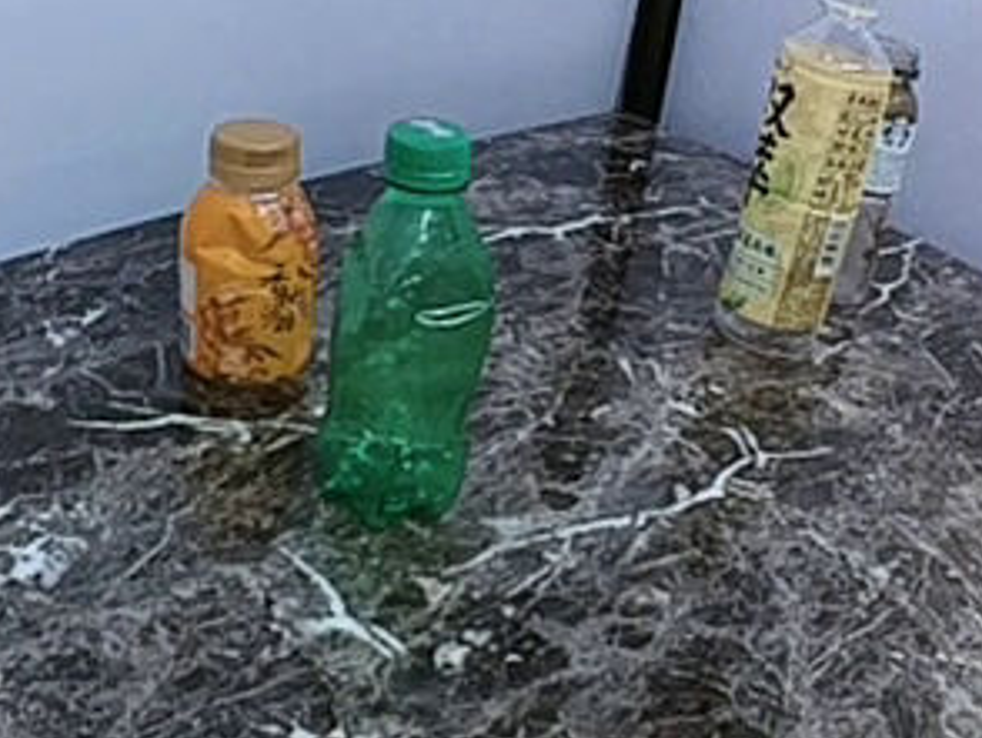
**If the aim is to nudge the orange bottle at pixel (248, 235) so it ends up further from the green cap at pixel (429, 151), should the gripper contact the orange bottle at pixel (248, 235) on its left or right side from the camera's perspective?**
right

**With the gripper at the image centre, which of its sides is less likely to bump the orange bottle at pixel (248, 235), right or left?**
right

